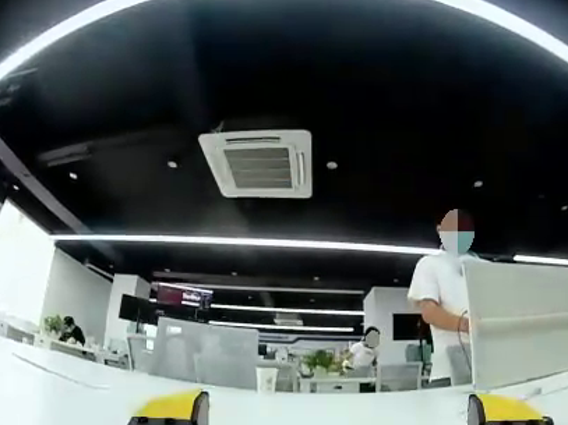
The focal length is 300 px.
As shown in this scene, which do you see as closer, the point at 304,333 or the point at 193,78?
the point at 193,78

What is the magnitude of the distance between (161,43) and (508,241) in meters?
4.61

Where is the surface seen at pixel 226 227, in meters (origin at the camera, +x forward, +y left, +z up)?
(3.864, 0.758, -0.187)

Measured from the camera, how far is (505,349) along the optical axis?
54.4cm

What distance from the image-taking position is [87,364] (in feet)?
2.34

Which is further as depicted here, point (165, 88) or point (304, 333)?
point (304, 333)

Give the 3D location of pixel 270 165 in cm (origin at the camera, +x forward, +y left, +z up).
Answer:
(264.1, 13.0, 42.9)

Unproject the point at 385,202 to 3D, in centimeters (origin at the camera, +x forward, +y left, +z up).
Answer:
(309.4, -110.3, 12.7)

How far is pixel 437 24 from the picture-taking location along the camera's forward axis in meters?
1.46

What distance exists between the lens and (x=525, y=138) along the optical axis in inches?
77.05

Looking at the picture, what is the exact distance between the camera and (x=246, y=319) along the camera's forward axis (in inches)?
200.39

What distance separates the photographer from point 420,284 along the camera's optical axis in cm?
121.3

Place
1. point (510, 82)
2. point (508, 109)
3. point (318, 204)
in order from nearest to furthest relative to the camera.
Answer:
point (510, 82)
point (508, 109)
point (318, 204)

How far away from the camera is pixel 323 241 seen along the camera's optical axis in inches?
149.20

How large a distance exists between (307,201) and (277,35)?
187.3 cm

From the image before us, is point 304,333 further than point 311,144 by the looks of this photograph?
Yes

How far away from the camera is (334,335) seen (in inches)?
187.49

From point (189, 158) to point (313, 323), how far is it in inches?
140.45

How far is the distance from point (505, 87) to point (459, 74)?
0.41 meters

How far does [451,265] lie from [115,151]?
10.456 ft

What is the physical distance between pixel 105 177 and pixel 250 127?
6.616 ft

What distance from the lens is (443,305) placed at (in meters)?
1.11

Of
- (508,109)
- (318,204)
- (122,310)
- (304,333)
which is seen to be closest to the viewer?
(508,109)
